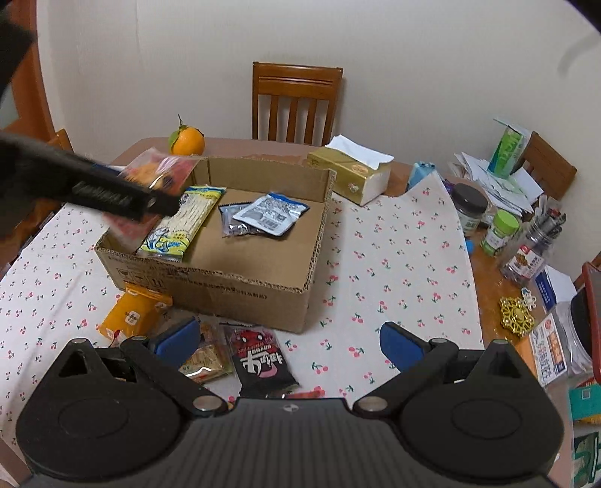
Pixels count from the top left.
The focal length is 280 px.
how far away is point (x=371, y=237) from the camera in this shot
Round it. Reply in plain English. It's about 0.42 m away.
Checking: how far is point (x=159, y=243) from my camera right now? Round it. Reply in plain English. That's 0.34 m.
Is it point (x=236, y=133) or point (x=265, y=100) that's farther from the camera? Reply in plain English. That's point (x=236, y=133).
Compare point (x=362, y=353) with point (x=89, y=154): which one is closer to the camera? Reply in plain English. Looks like point (x=362, y=353).
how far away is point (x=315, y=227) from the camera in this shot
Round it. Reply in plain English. It's 0.41 m away.
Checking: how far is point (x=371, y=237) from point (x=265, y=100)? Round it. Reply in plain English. Straight line: 0.99 m.
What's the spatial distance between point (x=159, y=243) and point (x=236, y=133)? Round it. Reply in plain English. roughly 1.15 m
